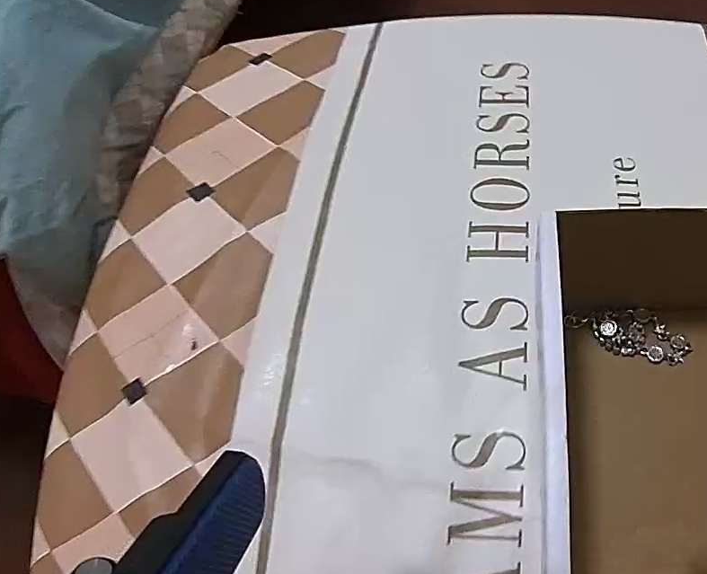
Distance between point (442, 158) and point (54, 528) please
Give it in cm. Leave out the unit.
28.3
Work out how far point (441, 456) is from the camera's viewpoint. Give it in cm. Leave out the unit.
20.8
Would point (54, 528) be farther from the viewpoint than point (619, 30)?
no
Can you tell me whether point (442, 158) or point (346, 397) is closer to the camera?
point (346, 397)
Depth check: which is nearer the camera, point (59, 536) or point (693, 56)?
point (59, 536)
